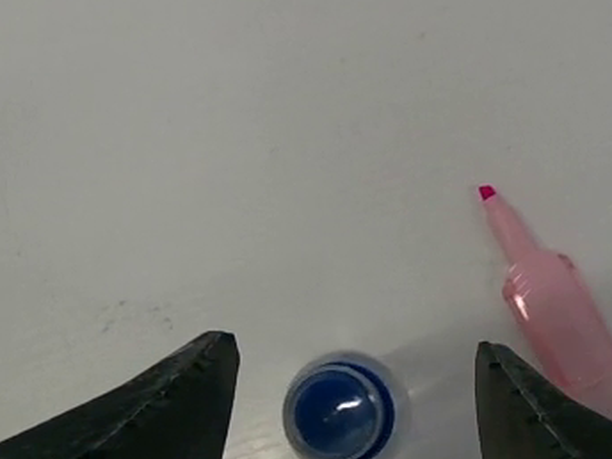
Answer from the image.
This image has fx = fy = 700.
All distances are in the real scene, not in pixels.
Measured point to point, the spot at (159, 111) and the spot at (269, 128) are 4.4 cm apart.
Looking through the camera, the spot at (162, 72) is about 28.8 cm away.
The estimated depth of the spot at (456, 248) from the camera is 25.4 cm.
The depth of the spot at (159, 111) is 28.3 cm.
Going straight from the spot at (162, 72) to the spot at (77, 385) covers 12.5 cm.
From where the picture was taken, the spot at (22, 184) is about 28.2 cm away.
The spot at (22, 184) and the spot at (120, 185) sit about 3.8 cm from each other.
